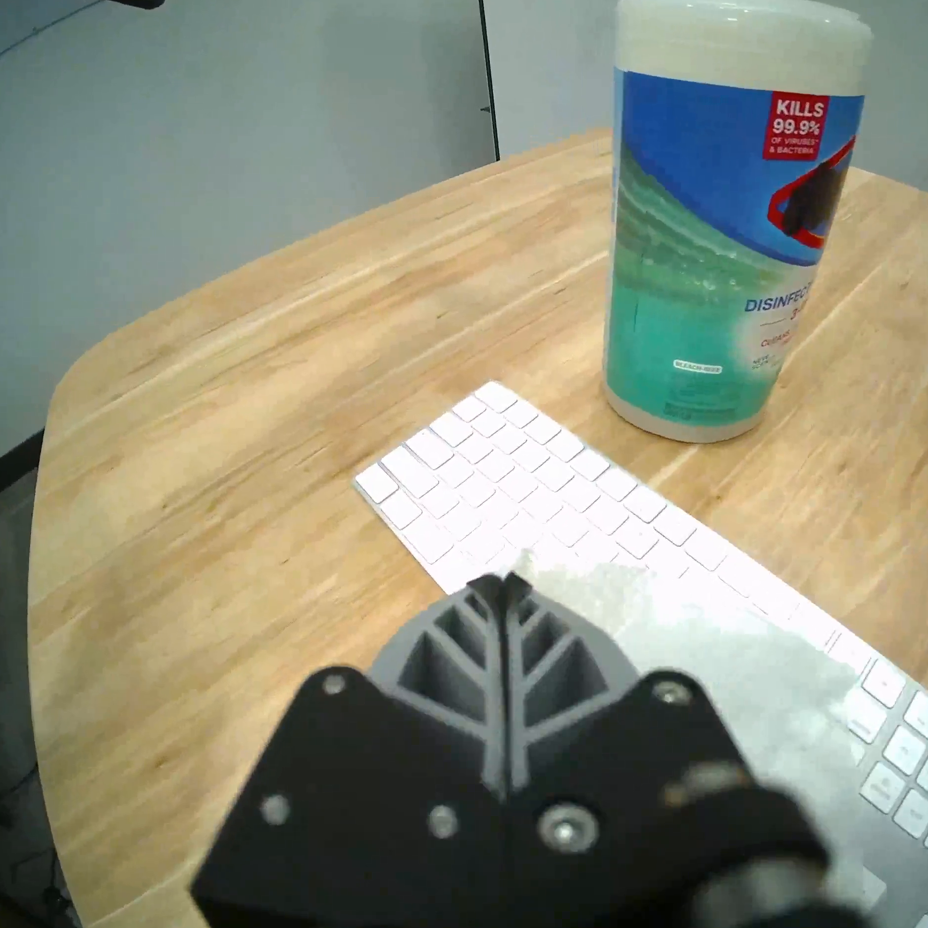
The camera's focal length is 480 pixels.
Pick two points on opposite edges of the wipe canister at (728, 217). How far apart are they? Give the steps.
Real size ≈ 9.4 cm
Edges: (613, 205), (829, 228)
Size in the image = √((829 − 613)² + (228 − 205)²) = 217 px
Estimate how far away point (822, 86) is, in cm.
13.7
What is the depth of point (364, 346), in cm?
38.1
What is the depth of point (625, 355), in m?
0.26
